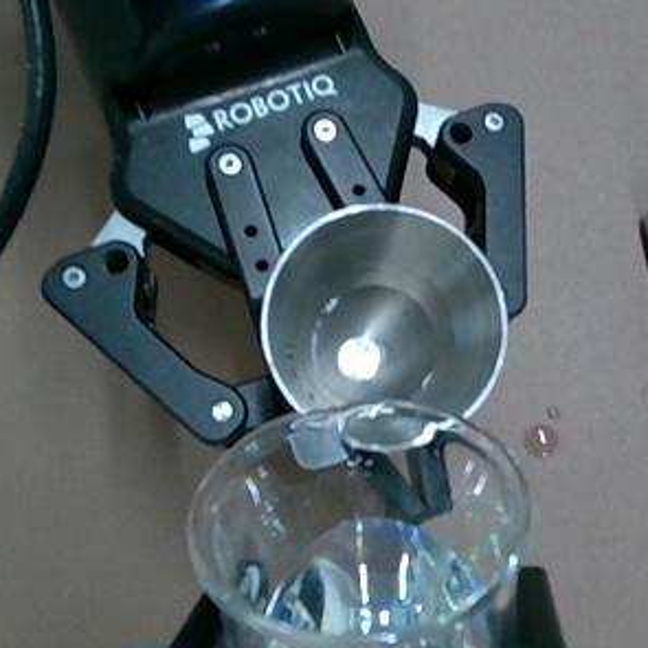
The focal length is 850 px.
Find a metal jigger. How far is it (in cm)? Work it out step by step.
Pixel: (387, 324)
Opposite edges: (263, 304), (506, 313)
Size in the image = √((506 − 263)² + (313 − 304)²) = 243 px
Physical size ≈ 4.7 cm
Distance from the camera = focal length × physical size ÷ size in the image = 850 × 4.7 ÷ 243 = 16.4 cm
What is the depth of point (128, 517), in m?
0.298
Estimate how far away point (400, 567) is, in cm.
14.7
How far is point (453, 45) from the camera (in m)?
0.337
